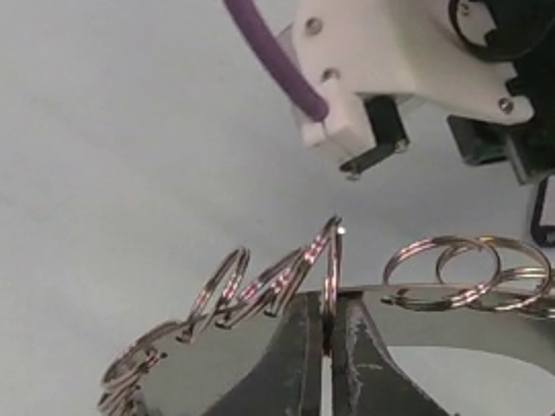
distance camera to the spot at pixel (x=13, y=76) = 50.1 centimetres
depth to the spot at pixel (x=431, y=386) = 35.1 centimetres
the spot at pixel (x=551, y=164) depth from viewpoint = 26.9 centimetres
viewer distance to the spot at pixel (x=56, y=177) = 45.6 centimetres
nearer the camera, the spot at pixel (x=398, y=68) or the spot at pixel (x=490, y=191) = the spot at pixel (x=398, y=68)
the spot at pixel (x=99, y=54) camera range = 49.6 centimetres
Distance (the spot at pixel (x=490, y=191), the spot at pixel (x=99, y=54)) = 25.2 centimetres
